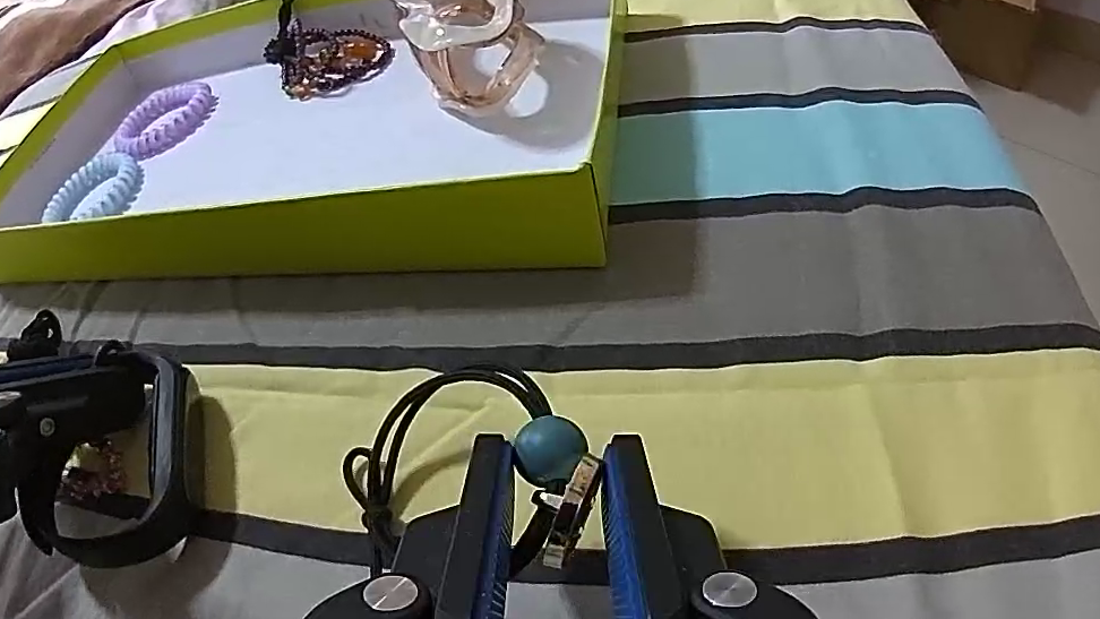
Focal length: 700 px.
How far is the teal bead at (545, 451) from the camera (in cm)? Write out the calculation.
Actual span ≈ 1.3 cm
Opposite edges: (527, 480), (567, 419)
Apparent span = sqrt((567 - 527)^2 + (480 - 419)^2) = 73 px
Depth = focal length * actual span / apparent span = 700 * 1.3 / 73 = 12.5 cm
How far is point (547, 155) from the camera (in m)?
0.22
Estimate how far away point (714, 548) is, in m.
0.10
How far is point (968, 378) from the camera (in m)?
0.14
